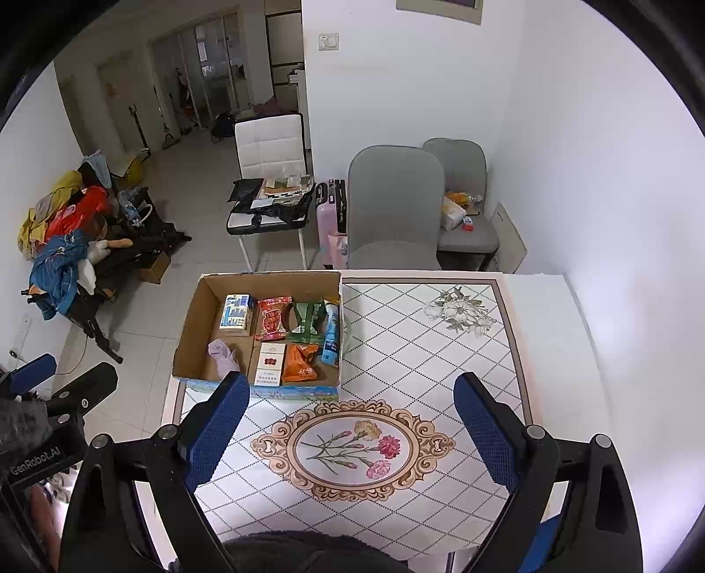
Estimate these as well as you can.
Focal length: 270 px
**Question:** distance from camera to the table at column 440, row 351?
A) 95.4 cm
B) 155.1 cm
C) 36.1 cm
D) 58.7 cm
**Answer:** D)

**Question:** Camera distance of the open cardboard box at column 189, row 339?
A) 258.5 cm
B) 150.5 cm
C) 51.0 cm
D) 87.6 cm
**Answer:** C)

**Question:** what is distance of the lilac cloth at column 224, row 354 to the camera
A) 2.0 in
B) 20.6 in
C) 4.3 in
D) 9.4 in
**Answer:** B)

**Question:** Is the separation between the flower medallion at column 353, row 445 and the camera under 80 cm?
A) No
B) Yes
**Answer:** B)

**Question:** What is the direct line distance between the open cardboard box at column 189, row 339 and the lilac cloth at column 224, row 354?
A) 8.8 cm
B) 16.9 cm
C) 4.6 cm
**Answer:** A)

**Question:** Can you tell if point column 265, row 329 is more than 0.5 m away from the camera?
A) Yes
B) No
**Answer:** A)

